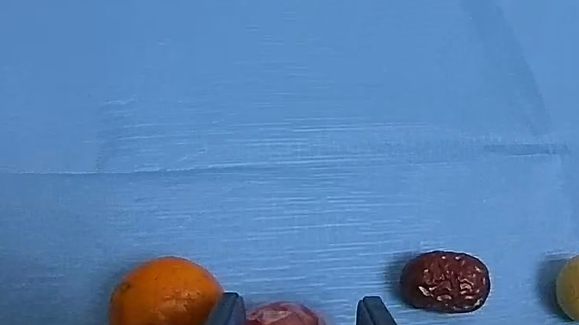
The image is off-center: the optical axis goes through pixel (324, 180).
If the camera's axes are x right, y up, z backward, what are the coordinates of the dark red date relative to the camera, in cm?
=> (4.7, -4.0, -19.5)
